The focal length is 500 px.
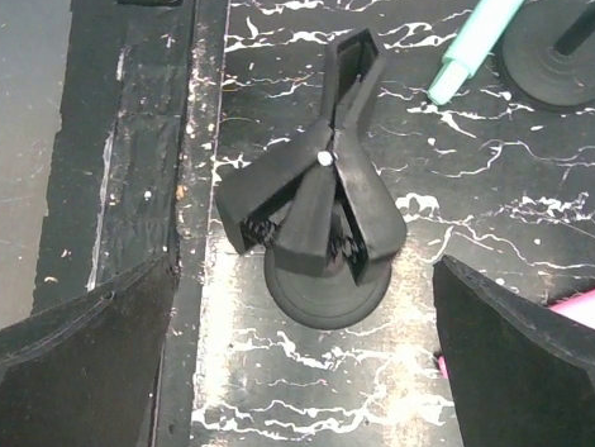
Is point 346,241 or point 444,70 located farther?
point 444,70

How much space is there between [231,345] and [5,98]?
32.2 cm

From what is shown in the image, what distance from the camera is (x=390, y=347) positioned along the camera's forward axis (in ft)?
1.388

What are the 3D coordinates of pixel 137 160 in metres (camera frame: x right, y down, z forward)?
(-0.149, -0.059, 0.462)

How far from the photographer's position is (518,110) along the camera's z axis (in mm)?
441

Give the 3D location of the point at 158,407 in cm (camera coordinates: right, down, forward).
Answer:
(-11.9, 15.8, 43.6)

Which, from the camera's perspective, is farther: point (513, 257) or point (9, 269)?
point (9, 269)

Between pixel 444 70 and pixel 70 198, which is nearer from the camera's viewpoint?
pixel 444 70

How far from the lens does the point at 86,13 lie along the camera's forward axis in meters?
0.482

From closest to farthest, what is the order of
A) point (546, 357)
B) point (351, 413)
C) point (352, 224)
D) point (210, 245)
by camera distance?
point (546, 357) < point (352, 224) < point (351, 413) < point (210, 245)

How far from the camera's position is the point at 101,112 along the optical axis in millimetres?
467

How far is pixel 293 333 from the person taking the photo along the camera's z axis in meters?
0.430

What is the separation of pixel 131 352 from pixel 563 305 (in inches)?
14.83

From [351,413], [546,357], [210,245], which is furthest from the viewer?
[210,245]

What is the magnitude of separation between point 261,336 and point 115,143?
22.3 centimetres

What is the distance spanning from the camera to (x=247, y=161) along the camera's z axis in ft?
1.482

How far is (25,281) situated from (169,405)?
6.73 inches

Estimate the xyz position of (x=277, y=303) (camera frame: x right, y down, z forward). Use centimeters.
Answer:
(-1.7, 6.9, 43.4)

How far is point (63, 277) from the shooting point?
0.449 metres

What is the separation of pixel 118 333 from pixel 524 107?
0.432 metres

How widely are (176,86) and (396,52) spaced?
21.1 cm

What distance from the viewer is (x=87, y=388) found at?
9.4 centimetres

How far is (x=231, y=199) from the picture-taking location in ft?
0.436
